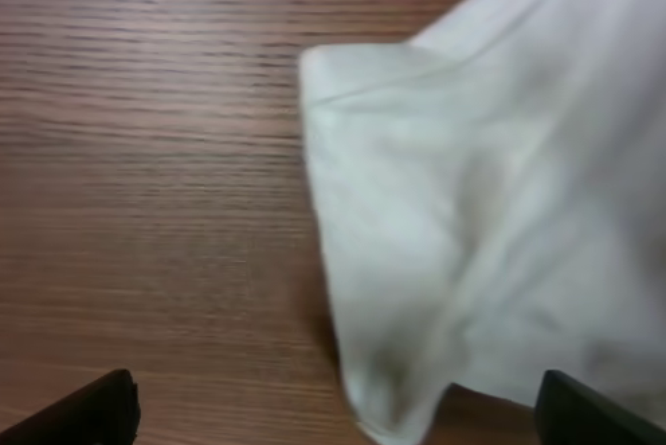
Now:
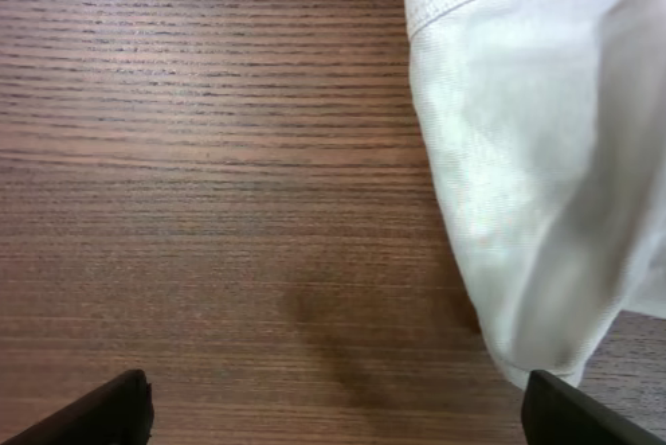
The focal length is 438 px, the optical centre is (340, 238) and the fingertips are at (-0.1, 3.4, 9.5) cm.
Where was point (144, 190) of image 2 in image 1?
[196, 163]
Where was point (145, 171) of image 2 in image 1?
[199, 144]
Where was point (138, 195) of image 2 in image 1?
[191, 168]
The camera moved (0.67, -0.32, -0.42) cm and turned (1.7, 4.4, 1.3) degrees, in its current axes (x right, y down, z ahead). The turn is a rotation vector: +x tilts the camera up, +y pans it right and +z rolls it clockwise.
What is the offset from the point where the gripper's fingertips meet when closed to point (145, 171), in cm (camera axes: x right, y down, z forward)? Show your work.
Match in image 1: (199, 144)
Lens distortion: small
With the camera's turn undone = (199, 144) rotated by (-1.7, -4.4, -1.3) degrees = (160, 159)
Parallax in x = 160 - 145 = 15 px
Pixels from centre = 160 - 340 = -180 px
Depth = (focal length · move right - pixels from centre · move ahead) / parallax = (438 · 0.67 - (-180) · (-0.42)) / 15 = (293.46 - 75.6) / 15 = 217.86 / 15 = 14.5 cm
Right of the camera = (x - centre x) · depth / focal length = (145 - 340) · 14.5 / 438 = -6.5 cm
Down from the camera = (y - centre y) · depth / focal length = (171 - 238) · 14.5 / 438 = -2.2 cm
From the fingertips = (right, down, depth) - fingertips = (-6.5, -2.2, 14.5) - (-0.1, 3.4, 9.5) = (-6.4, -5.6, 5.0) cm
Between the fingers? no
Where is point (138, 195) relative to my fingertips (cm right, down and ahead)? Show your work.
Match in image 1: (191, 168)
Lens distortion: small
With the camera's turn undone = (191, 168) rotated by (-1.7, -4.4, -1.3) degrees = (152, 183)
Parallax in x = 152 - 138 = 14 px
Pixels from centre = 152 - 340 = -188 px
Depth = (focal length · move right - pixels from centre · move ahead) / parallax = (438 · 0.67 - (-188) · (-0.42)) / 14 = (293.46 - 78.96) / 14 = 214.5 / 14 = 15.3 cm
Right of the camera = (x - centre x) · depth / focal length = (138 - 340) · 15.3 / 438 = -7.1 cm
Down from the camera = (y - centre y) · depth / focal length = (195 - 238) · 15.3 / 438 = -1.5 cm
From the fingertips = (right, down, depth) - fingertips = (-7.1, -1.5, 15.3) - (-0.1, 3.4, 9.5) = (-7.0, -4.9, 5.8) cm
Between the fingers? no
